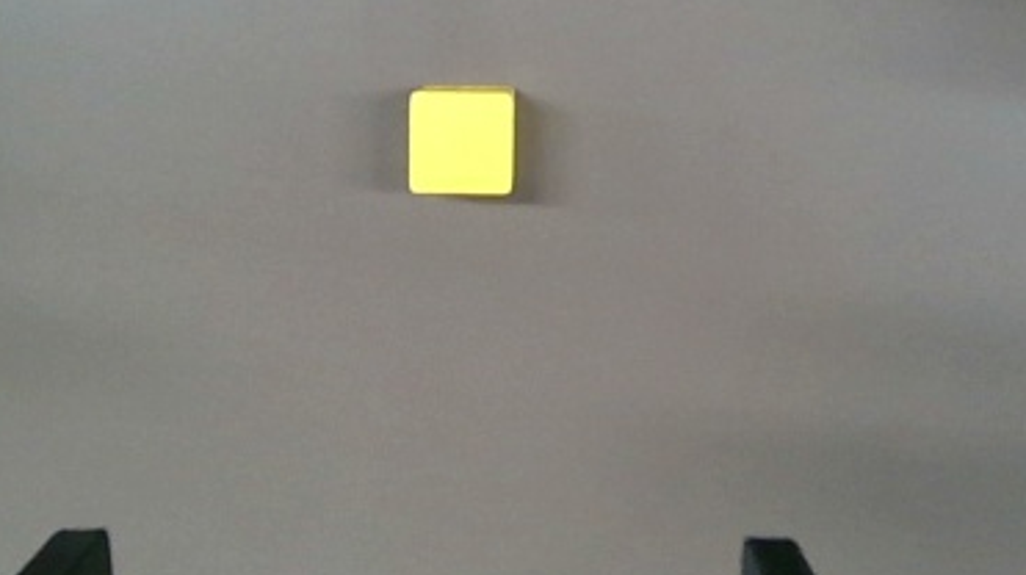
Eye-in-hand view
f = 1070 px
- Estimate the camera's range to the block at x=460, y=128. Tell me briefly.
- 0.508 metres.
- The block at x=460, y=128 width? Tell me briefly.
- About 0.049 metres across.
